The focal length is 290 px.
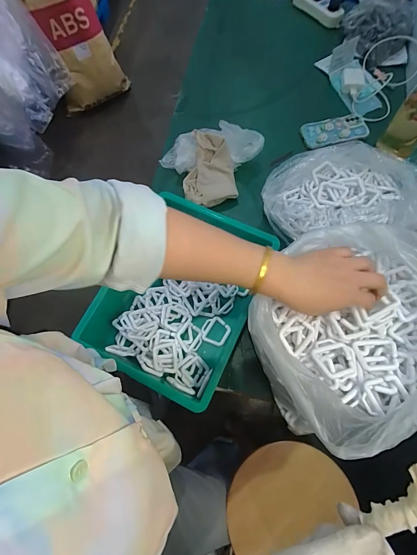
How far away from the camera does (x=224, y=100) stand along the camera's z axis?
2.650ft

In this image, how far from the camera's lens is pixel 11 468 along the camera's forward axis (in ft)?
0.512

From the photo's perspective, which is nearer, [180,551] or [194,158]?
[180,551]

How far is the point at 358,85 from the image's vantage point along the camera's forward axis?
0.763 metres

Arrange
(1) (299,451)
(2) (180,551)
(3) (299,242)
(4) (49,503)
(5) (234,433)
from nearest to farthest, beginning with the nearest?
(4) (49,503), (3) (299,242), (2) (180,551), (1) (299,451), (5) (234,433)

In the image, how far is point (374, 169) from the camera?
599mm

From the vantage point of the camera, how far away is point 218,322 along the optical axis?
574 millimetres

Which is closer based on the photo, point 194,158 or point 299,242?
point 299,242

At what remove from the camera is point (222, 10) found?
91.0cm

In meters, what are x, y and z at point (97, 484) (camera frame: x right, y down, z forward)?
(-0.074, 0.138, 0.190)

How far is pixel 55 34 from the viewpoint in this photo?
4.714ft

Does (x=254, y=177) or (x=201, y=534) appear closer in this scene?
(x=201, y=534)

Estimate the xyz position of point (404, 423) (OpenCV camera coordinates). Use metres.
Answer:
(0.211, 0.157, 0.309)

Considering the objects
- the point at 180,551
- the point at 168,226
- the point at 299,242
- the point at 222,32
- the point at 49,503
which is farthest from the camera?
the point at 222,32

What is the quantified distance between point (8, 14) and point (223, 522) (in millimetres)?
2062

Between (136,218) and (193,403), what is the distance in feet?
1.062

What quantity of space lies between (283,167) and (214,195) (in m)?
0.156

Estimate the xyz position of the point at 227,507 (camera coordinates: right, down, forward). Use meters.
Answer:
(0.041, 0.502, 0.625)

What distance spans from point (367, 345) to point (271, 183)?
0.358m

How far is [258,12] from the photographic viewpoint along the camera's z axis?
91.2 centimetres

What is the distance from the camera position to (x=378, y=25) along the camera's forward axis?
78.8cm

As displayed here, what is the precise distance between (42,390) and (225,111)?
32.20 inches

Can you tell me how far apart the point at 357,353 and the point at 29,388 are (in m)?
0.387
